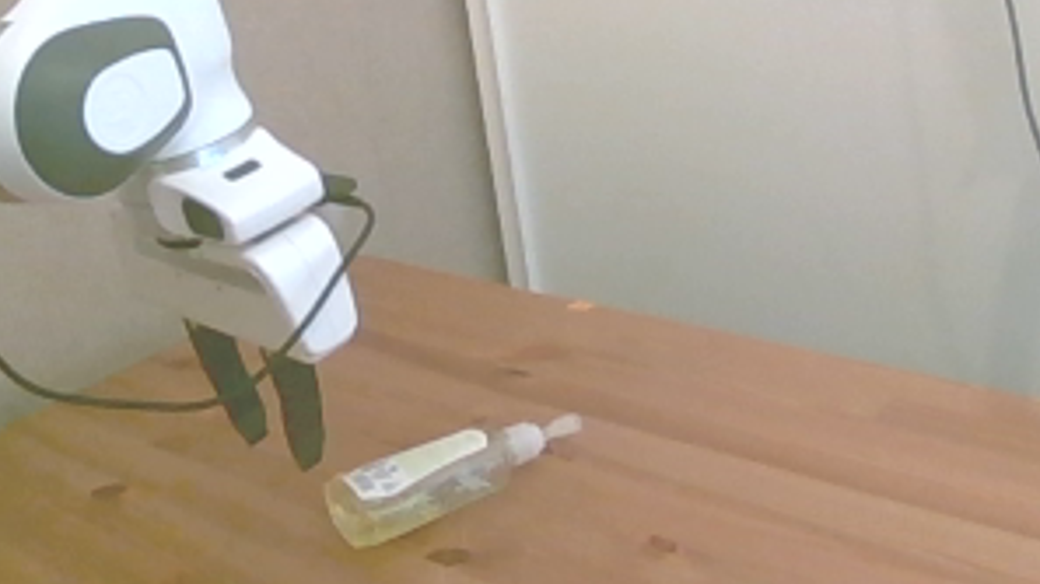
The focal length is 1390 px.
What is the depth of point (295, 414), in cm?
83.6
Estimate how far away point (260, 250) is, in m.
0.747
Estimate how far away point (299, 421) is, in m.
0.839
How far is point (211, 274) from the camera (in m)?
0.809
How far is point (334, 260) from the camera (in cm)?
76.9
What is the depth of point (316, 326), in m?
0.760
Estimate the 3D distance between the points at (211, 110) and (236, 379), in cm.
19.7
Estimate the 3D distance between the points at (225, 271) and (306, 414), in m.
0.109
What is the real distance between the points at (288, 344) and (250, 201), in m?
0.089
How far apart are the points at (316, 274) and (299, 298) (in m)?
0.017
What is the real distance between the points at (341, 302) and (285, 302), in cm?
3.4
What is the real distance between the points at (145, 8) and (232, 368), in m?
0.257
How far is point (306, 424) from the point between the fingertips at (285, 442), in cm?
4.0
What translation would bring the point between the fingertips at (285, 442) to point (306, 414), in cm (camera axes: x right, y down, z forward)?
1.9, -2.5, -3.3
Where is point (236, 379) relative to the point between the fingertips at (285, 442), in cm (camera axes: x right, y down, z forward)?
-3.0, -4.1, -0.5
